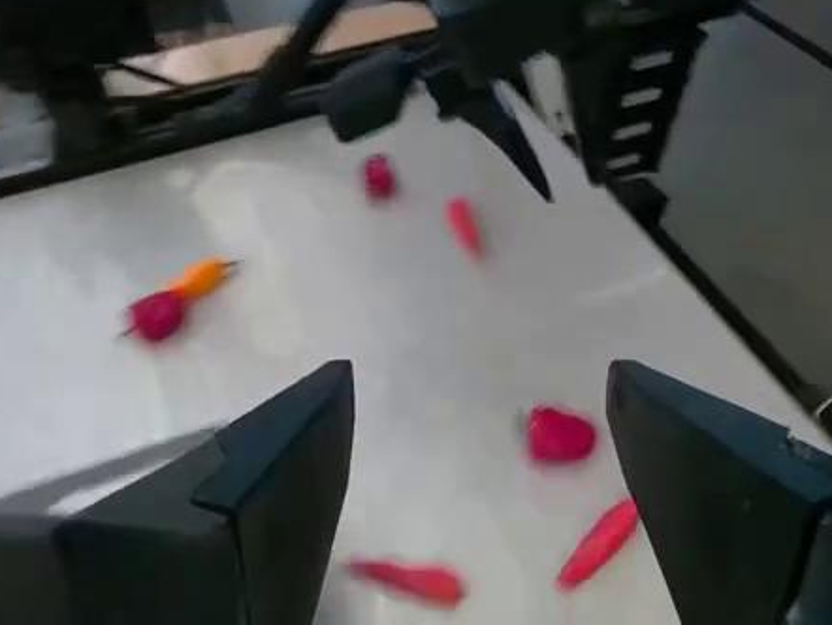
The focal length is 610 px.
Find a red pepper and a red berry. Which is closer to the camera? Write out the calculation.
Red pepper: pixel (428, 580), depth ~ 28.4 cm
Red berry: pixel (159, 311), depth ~ 37.7 cm
Compare the depths: 28.4 < 37.7
Closer: red pepper
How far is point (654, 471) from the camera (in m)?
0.091
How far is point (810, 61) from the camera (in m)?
2.198
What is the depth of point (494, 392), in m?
0.352
